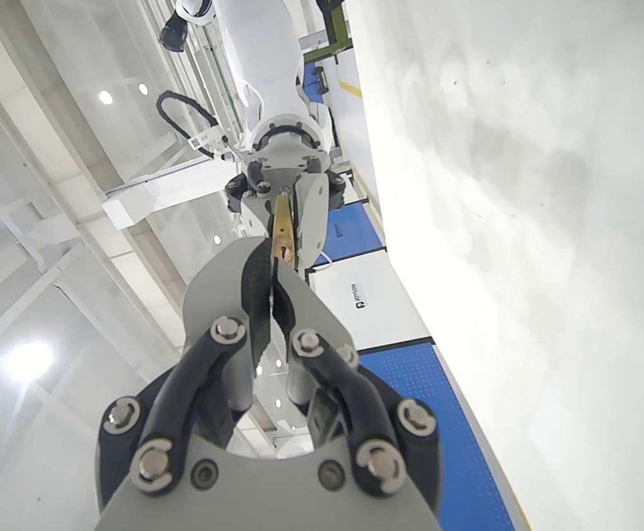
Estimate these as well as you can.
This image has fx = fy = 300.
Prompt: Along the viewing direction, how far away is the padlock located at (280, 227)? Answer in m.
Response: 0.16 metres

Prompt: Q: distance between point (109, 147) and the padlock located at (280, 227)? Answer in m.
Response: 4.81 metres

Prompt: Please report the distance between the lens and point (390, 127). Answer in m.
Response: 0.50 metres

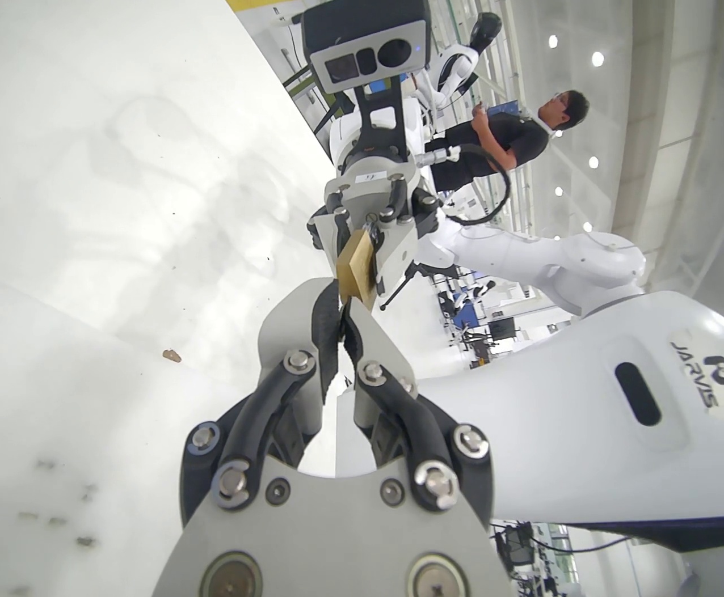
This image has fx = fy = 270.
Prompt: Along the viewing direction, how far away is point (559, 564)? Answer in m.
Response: 3.47 metres

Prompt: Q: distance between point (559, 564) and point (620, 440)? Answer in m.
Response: 5.36 metres

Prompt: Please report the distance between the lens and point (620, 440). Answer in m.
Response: 0.28 metres

